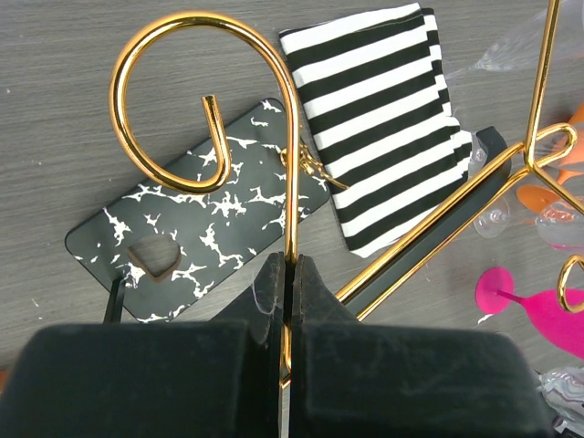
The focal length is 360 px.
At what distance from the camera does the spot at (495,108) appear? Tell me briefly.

About 51.5 centimetres.

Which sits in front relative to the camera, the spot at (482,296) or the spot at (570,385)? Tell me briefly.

The spot at (570,385), by the look of it.

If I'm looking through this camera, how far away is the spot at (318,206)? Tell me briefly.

Estimated at 43.3 centimetres.

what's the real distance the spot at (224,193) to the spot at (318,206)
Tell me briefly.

11.3 centimetres or so.

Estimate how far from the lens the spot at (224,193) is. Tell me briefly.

About 39.3 centimetres.

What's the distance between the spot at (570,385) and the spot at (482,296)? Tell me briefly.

Around 14.8 centimetres, point to point.

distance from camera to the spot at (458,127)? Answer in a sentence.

Its depth is about 48.2 centimetres.

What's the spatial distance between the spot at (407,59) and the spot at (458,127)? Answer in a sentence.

It's about 11.5 centimetres.

